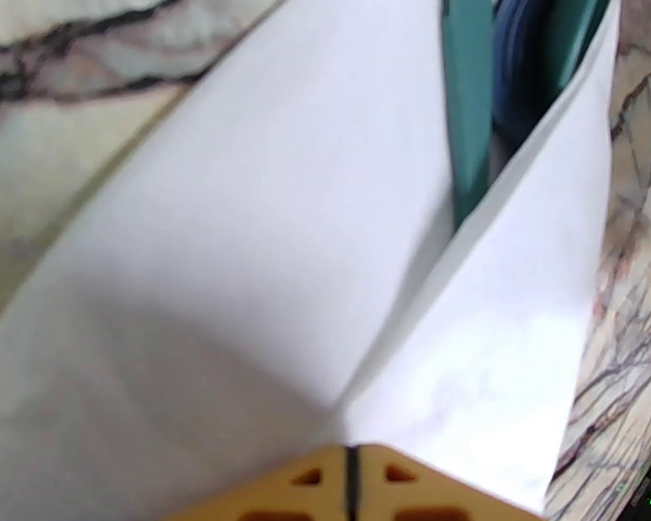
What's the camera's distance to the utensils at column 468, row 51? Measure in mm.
93 millimetres
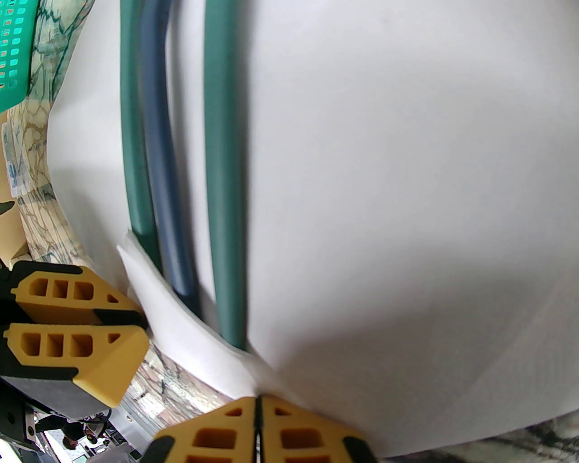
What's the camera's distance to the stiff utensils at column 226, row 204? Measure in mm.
63 millimetres
